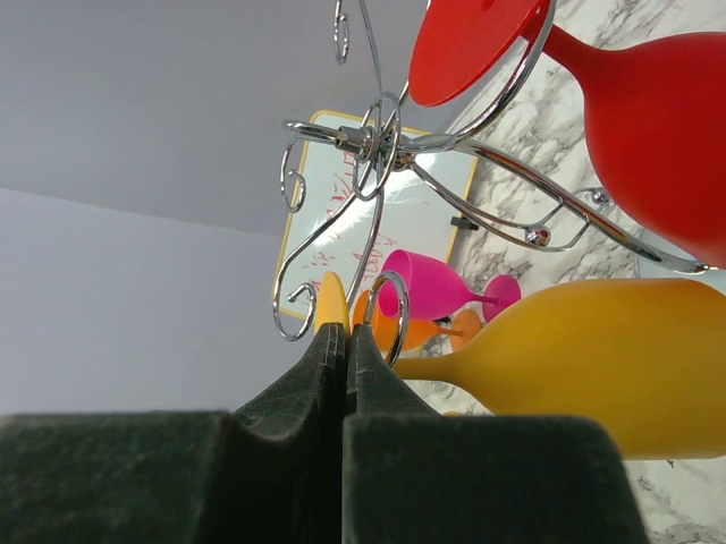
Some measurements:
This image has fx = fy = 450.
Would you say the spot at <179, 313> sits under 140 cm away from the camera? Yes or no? yes
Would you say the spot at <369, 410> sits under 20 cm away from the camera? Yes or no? yes
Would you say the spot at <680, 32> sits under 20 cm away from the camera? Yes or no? no
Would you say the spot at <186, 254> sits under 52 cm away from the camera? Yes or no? no
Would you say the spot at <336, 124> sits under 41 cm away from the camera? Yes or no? no
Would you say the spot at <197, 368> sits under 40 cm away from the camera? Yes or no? no
